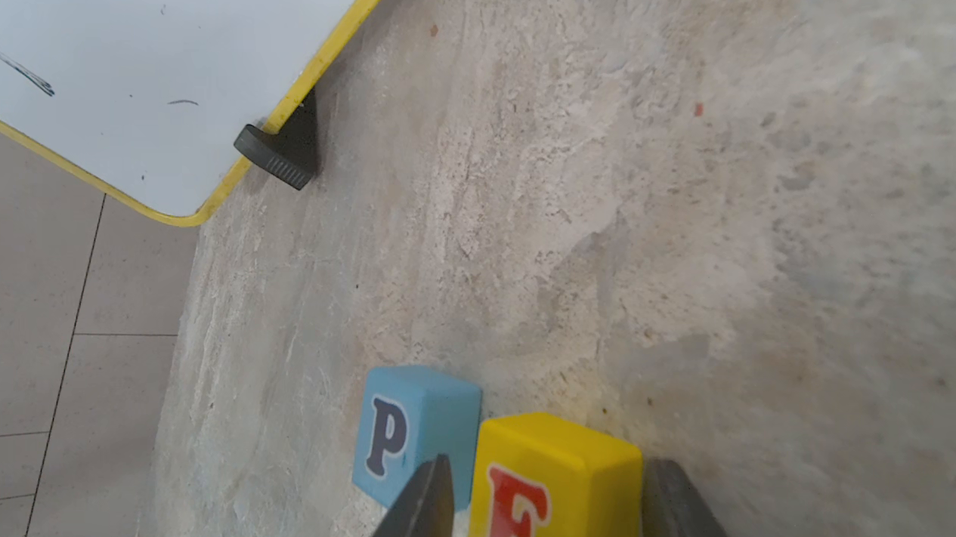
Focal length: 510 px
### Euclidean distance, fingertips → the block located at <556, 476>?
Roughly 0.8 centimeters.

